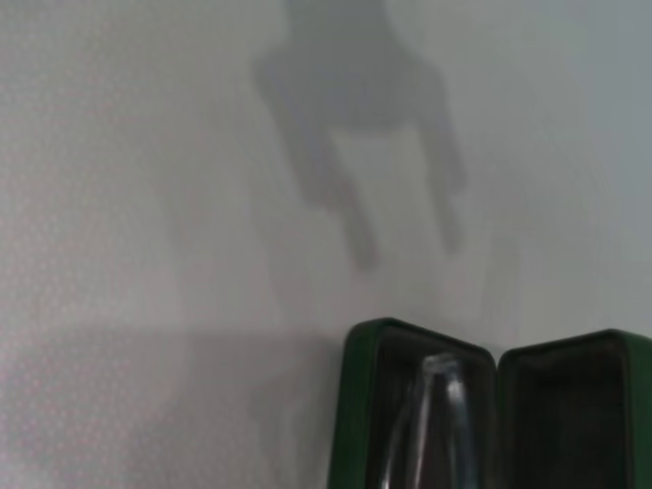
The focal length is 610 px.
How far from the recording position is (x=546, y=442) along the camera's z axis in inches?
7.89

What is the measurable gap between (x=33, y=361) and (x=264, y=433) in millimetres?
71

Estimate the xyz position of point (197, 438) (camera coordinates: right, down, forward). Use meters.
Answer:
(-0.038, 0.054, 0.176)

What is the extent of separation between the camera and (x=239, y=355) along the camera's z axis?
0.190 meters

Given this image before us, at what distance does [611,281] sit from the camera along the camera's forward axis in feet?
1.104

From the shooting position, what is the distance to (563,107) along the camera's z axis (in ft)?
1.156

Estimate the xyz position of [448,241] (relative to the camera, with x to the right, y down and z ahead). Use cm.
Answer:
(4.9, -0.2, 26.1)

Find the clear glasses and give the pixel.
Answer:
(429,411)

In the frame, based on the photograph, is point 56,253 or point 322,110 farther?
point 322,110

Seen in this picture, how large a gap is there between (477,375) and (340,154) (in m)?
0.097

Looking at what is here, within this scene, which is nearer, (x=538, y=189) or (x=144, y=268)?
(x=144, y=268)

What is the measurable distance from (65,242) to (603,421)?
6.27 inches

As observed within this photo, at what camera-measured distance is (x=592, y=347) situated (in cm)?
19.1

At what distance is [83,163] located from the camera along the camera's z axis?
17.4cm

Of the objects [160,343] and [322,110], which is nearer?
[160,343]

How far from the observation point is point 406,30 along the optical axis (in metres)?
0.280

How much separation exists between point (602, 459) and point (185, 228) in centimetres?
13.9

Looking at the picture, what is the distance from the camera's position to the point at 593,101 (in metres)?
0.377
